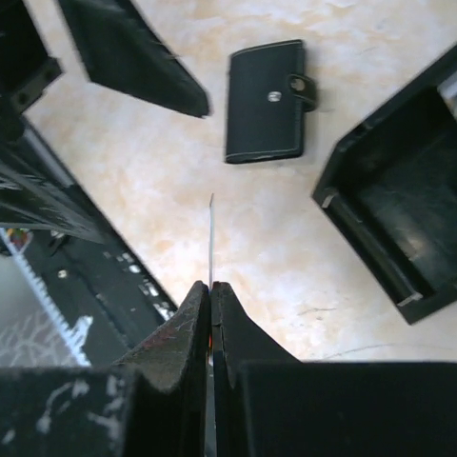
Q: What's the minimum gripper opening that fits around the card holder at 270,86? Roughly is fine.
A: 8cm.
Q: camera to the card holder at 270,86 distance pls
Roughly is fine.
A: 36cm.
